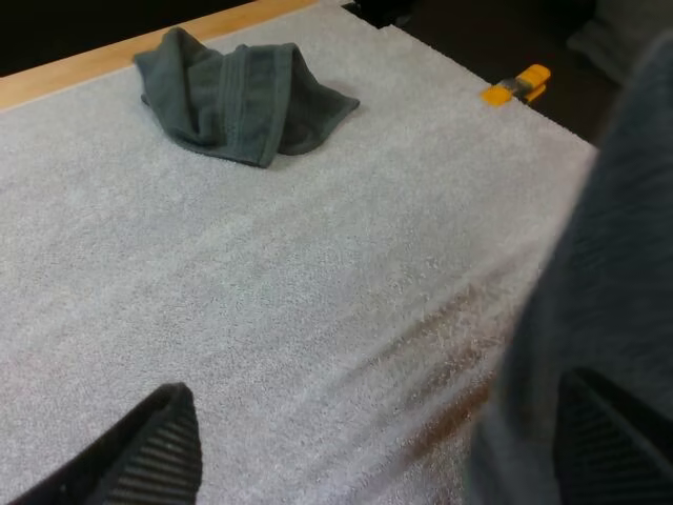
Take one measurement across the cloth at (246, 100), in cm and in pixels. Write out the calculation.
True span: about 19.8 cm
Edge pixels: (144, 87), (346, 114)
Span in the image = sqrt((346 - 144)^2 + (114 - 87)^2) = 204 px
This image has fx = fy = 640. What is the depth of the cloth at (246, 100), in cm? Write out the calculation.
Depth = focal length * true span / span in the image = 640 * 19.8 / 204 = 62.1 cm
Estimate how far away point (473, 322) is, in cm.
50.8
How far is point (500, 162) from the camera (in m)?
0.645
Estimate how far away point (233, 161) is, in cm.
60.0
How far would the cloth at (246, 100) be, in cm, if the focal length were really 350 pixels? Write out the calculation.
Depth = focal length * true span / span in the image = 350 * 19.8 / 204 = 34.0 cm
